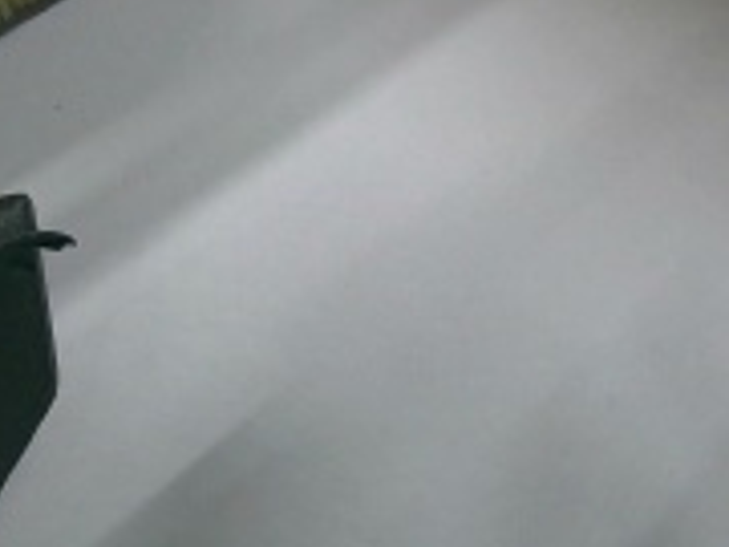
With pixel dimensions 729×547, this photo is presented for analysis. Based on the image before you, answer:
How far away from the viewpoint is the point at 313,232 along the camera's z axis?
13.8cm

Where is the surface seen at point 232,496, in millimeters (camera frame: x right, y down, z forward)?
(-17, 29, 115)

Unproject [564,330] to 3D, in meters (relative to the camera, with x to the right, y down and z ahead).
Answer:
(0.029, 0.008, 0.129)

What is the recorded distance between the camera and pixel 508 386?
0.124 meters

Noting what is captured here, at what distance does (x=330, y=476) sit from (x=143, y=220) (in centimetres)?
5.1

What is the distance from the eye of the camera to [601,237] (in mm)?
138

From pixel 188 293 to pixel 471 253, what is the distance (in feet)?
0.143

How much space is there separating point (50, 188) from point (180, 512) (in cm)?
5.9

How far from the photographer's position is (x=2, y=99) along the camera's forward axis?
151 mm

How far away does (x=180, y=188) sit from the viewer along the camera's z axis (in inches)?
5.59

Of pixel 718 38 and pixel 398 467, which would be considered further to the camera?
pixel 718 38

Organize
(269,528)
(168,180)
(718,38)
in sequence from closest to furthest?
(269,528)
(168,180)
(718,38)

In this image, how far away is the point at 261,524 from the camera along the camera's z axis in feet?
0.370

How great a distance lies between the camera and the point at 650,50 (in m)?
0.161

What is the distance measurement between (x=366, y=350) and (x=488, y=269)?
23 millimetres

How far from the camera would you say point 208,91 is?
0.153 m

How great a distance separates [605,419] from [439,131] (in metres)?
0.056

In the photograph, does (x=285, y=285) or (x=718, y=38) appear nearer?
(x=285, y=285)

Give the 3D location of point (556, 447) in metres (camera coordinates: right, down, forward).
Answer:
(0.026, 0.024, 0.119)

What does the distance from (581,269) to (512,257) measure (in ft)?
0.035

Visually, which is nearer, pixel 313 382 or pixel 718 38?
pixel 313 382

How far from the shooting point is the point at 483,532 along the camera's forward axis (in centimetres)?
11.3

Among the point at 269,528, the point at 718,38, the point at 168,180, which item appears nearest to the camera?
the point at 269,528
